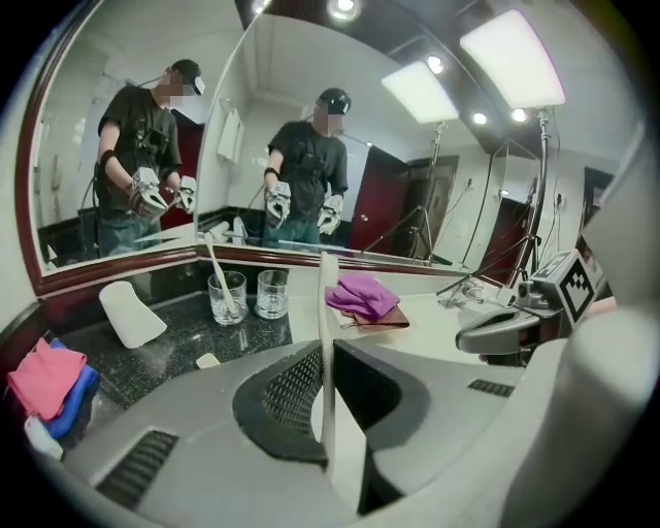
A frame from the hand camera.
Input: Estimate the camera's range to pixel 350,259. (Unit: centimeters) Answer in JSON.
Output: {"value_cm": 46.4}
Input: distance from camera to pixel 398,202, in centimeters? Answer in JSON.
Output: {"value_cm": 196.6}
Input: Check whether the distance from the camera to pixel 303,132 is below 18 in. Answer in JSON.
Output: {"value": false}
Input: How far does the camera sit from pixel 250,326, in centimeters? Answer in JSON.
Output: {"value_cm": 30.4}
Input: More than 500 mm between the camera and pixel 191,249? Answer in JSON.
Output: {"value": false}
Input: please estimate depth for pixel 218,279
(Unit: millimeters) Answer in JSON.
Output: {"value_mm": 291}
